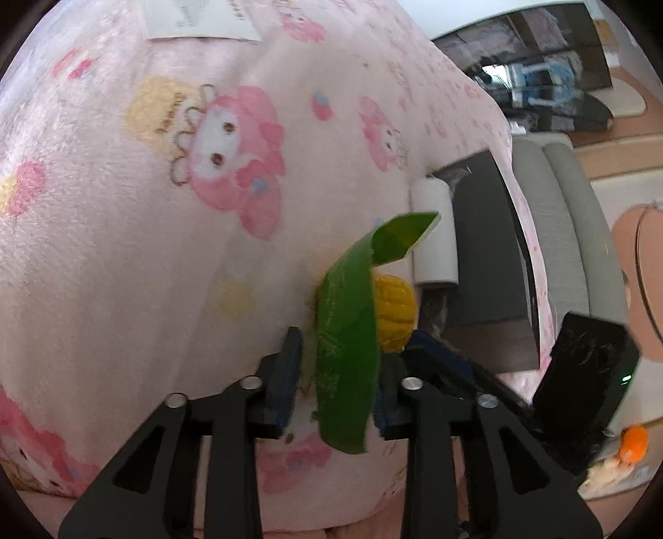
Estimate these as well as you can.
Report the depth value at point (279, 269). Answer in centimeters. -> approx. 12.3 cm
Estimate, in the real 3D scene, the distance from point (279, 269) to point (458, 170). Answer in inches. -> approx. 11.3 in
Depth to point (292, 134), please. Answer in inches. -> approx. 5.5 in
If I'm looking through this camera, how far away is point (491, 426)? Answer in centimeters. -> approx. 5.1 cm
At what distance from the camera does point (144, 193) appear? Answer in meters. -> approx. 0.076 m
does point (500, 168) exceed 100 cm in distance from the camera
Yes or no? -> no
